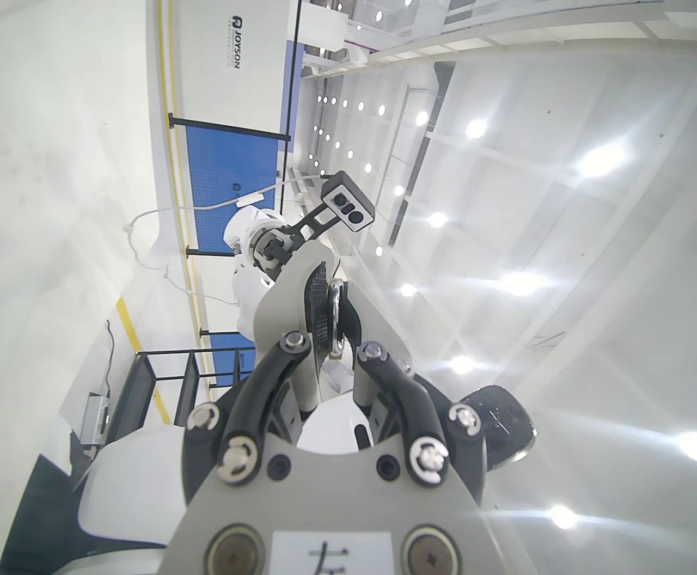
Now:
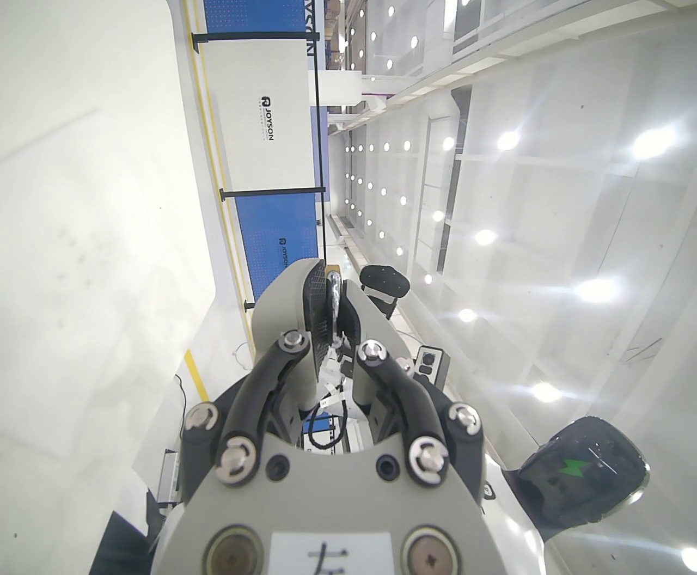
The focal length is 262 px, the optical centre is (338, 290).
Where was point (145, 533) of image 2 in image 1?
[68, 473]
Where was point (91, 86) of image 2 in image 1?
out of view
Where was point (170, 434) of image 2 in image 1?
[95, 378]
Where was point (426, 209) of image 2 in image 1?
[389, 181]
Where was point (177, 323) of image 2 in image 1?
[116, 260]
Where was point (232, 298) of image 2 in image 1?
[172, 240]
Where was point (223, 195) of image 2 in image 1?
[172, 121]
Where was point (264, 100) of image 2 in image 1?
[236, 20]
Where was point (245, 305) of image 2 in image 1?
[187, 250]
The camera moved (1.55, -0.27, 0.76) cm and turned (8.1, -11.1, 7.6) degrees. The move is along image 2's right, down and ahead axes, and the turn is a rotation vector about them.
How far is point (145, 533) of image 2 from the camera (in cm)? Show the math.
Match in image 1: (68, 473)
Lens distortion: too large to triangulate
Depth ≈ 71.5 cm
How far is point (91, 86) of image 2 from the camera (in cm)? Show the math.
Match in image 1: out of view, so can't triangulate
Depth ≈ 24.2 cm
